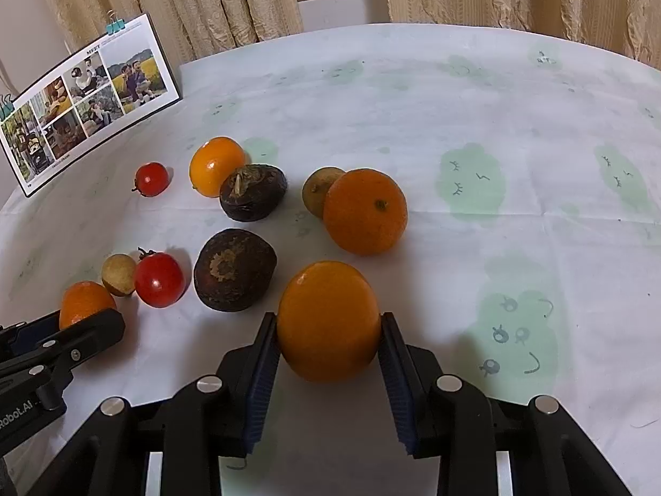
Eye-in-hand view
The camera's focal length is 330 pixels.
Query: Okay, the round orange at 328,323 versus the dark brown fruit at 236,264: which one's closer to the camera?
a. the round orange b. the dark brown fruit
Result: a.
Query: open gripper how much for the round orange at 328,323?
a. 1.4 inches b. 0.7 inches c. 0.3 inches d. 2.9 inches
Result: a.
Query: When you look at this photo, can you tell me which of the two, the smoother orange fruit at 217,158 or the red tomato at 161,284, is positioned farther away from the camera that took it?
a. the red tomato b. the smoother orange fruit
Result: b.
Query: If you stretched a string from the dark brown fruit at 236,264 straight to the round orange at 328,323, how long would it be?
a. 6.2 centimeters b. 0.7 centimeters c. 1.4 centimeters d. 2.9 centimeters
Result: a.
